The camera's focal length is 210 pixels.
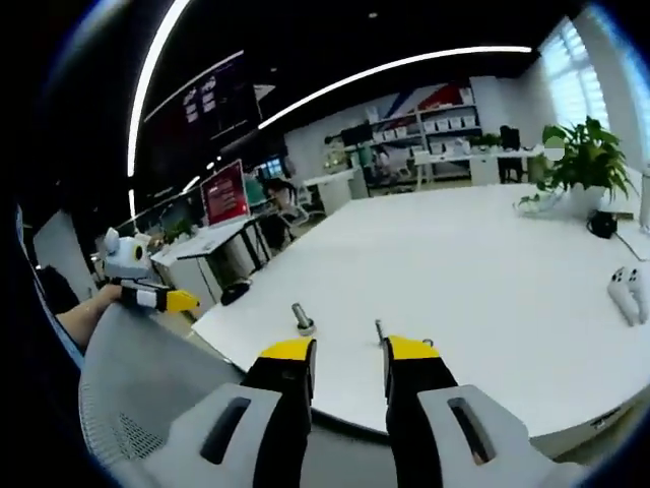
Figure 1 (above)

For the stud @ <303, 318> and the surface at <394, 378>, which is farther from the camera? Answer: the stud @ <303, 318>
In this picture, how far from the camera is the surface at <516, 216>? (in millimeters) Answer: 571 millimetres
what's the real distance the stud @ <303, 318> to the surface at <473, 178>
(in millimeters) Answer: 3108 millimetres
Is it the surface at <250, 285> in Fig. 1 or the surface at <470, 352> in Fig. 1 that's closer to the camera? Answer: the surface at <470, 352> in Fig. 1
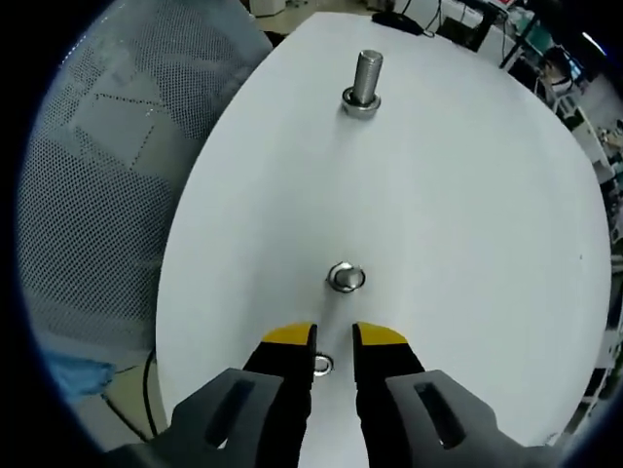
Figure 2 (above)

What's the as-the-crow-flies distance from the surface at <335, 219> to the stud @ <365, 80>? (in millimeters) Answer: 120 millimetres
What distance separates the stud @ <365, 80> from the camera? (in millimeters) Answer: 132 millimetres
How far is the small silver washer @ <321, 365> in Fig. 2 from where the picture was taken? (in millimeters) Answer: 127 millimetres
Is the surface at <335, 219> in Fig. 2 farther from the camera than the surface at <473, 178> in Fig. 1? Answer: no
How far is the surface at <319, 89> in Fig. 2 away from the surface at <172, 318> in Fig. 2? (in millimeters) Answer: 267 millimetres
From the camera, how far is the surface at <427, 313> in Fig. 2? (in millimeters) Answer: 134 millimetres
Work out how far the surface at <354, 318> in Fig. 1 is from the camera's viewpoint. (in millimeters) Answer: 413 millimetres
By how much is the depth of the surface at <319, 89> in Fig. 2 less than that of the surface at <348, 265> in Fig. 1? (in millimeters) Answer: 445 millimetres
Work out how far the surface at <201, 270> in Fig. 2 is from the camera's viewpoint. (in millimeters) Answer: 141 millimetres
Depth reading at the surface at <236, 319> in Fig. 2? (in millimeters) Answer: 133 millimetres
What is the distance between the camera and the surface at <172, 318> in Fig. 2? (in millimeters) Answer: 131 millimetres
